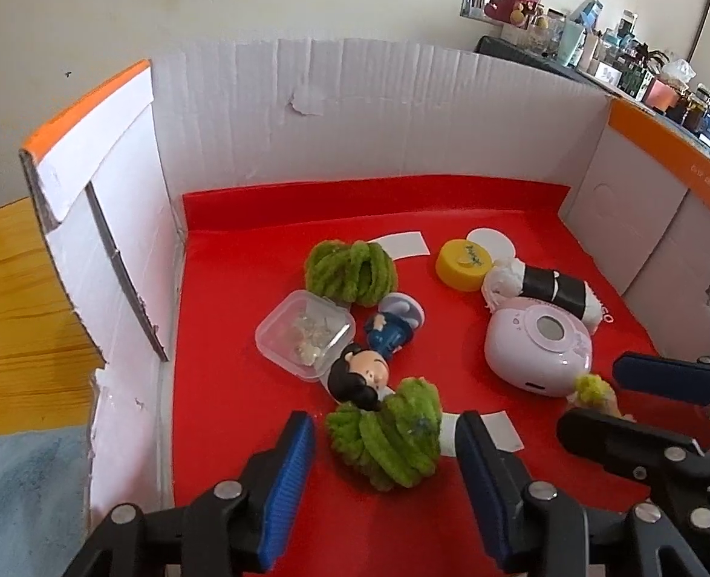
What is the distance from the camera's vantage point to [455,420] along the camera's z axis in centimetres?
13.5

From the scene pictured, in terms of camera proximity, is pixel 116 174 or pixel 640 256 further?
pixel 640 256

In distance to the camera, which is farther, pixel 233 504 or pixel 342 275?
pixel 342 275

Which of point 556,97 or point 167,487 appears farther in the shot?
point 556,97

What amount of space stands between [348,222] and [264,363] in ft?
0.336

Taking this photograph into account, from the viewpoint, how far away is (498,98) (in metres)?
0.183

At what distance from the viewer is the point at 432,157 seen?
20.5 cm

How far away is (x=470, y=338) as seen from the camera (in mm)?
166

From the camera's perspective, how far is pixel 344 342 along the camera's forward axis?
0.144 m

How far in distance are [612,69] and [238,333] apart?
1345mm

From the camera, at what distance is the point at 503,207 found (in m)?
0.236

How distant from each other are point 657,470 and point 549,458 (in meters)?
0.054

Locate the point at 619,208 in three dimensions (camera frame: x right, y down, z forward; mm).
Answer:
(172, -58, 196)

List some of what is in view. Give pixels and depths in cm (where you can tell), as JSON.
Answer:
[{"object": "yellow round tin", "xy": [465, 264], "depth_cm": 18.5}, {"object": "red mat", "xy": [214, 441], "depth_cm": 12.2}, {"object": "green fuzzy ball", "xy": [390, 451], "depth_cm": 10.3}, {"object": "doll", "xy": [366, 372], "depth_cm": 12.5}, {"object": "clear plastic case", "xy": [305, 333]}, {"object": "white cardboard box", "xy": [360, 106], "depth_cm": 17.7}]

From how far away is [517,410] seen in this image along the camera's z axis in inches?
5.46

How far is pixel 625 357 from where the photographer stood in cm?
13.9

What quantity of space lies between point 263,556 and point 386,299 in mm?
110

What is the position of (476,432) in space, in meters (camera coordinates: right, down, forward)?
(0.034, 0.041, 0.096)
